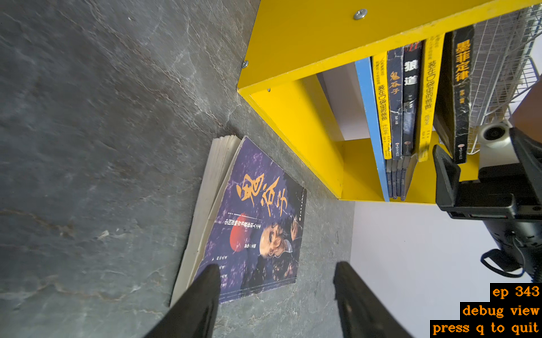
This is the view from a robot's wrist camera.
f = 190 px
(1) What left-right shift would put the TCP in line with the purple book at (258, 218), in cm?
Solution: left 1.8 centimetres
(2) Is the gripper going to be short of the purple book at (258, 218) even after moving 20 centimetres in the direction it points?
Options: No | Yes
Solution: No
